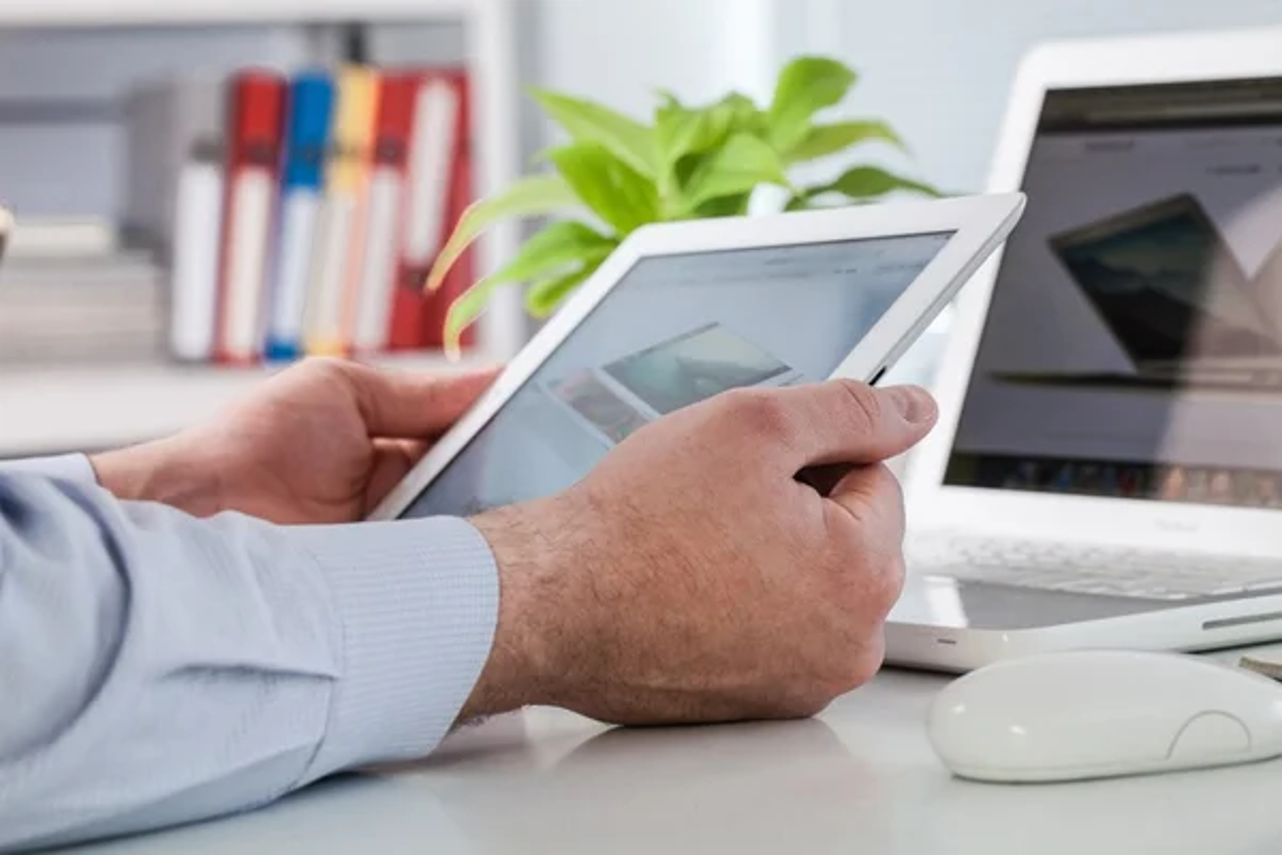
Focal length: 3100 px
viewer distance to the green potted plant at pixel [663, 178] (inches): 67.2
